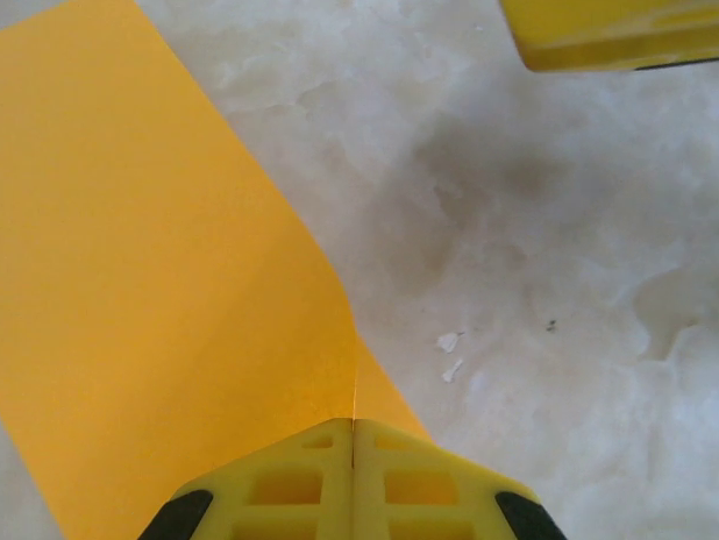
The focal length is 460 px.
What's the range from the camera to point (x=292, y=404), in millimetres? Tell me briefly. Point (x=292, y=404) lies at roughly 138mm from the camera.
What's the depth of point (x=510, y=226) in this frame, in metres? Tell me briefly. Relative to the camera, point (x=510, y=226) sits at a depth of 0.185m.
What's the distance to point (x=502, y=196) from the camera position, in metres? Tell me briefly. Point (x=502, y=196) sits 0.189m from the camera.
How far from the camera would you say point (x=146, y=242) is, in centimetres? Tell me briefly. The z-distance from the camera to point (x=146, y=242) is 14.2cm.
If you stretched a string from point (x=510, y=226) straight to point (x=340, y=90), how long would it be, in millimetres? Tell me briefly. Measured in 3D, the distance from point (x=510, y=226) to point (x=340, y=90) is 88mm.
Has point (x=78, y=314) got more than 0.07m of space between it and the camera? Yes.
